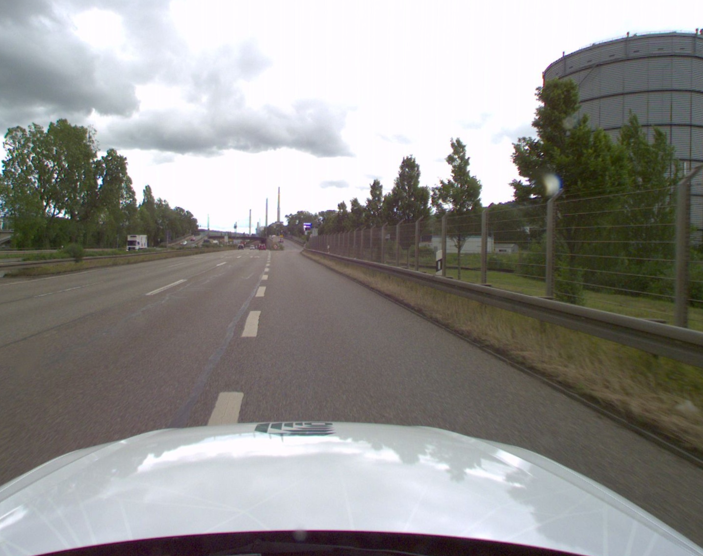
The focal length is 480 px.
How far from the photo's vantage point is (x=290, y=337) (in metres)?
7.79

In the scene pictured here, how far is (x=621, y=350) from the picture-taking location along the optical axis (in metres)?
5.69

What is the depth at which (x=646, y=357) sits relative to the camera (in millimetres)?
5276

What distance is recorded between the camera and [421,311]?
10064mm

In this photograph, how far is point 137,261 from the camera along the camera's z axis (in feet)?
116

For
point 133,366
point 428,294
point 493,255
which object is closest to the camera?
point 133,366

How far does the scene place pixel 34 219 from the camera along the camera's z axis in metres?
61.8

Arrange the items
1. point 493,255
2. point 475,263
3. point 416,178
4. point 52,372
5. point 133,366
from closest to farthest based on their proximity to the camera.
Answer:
1. point 52,372
2. point 133,366
3. point 493,255
4. point 475,263
5. point 416,178

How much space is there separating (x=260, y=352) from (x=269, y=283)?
11.4 m

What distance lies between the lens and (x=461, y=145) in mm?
20505

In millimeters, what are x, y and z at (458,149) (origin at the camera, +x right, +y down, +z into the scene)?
(4435, -5418, 20626)

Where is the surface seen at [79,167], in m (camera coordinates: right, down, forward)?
(-43.29, -17.17, 69.56)

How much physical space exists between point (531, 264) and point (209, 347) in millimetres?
5644

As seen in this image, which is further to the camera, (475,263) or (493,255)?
(475,263)

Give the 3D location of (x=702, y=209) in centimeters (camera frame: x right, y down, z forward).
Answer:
(360, -73, 546)

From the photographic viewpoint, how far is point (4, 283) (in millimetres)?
17974

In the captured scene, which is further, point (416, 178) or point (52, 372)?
point (416, 178)

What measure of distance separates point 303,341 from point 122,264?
95.4 ft

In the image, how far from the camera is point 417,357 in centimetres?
652

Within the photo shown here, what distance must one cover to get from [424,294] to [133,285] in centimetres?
1119

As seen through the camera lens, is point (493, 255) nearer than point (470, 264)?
Yes

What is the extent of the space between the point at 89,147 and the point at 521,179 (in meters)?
76.2

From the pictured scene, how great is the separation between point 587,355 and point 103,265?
2945cm
